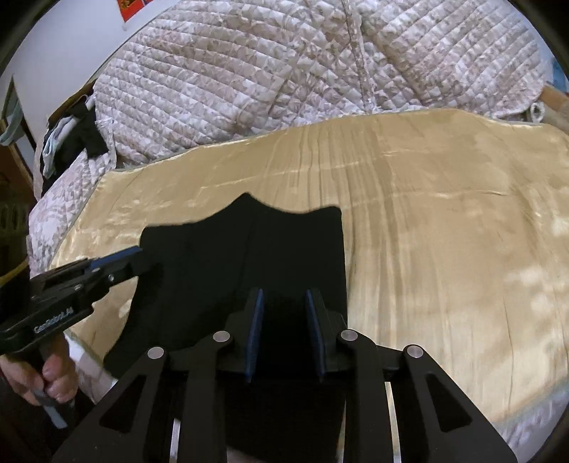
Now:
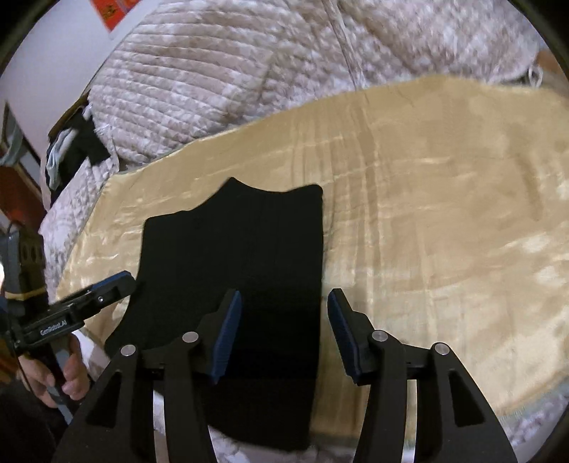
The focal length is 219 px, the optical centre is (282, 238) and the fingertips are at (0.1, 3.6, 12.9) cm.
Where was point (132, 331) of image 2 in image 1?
[132, 340]
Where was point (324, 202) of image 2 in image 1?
[343, 227]
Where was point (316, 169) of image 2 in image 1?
[333, 193]
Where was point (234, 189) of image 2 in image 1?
[248, 204]
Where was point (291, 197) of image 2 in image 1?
[309, 218]
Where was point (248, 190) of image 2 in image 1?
[263, 207]
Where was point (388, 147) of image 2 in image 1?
[403, 178]
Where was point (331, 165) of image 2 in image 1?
[348, 191]
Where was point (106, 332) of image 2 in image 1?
[98, 340]
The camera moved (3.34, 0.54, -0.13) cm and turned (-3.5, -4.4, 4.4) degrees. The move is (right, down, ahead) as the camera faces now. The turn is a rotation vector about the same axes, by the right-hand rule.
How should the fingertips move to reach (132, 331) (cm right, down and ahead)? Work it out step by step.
In image 1: (132, 340)
Lens distortion: too large to triangulate
Depth by eye ≈ 16.3 cm
Right of the camera ≈ -14.7 cm
Down from the camera ≈ 9.1 cm
Offset = (right, down, depth) - fingertips = (-14.7, 9.1, 16.3) - (0.1, 3.6, 12.9) = (-14.8, 5.5, 3.4) cm
Between the fingers? no
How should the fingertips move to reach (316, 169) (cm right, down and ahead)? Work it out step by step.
In image 1: (333, 193)
Lens distortion: small
Without the rotation = (333, 193) rotated by (3.5, 4.4, -4.4) degrees = (348, 173)
Parallax in x = 348 - 316 = 32 px
Pixels from centre = 348 - 282 = 66 px
Depth = (focal length × move right - pixels from centre × move ahead) / parallax = (219 × 3.34 - 66 × (-0.13)) / 32 = (731.46 - (-8.58)) / 32 = 740.04 / 32 = 23.1 cm
Right of the camera ≈ 3.8 cm
Down from the camera ≈ -7.6 cm
Offset = (right, down, depth) - fingertips = (3.8, -7.6, 23.1) - (0.1, 3.6, 12.9) = (3.7, -11.2, 10.2) cm
Between the fingers? no
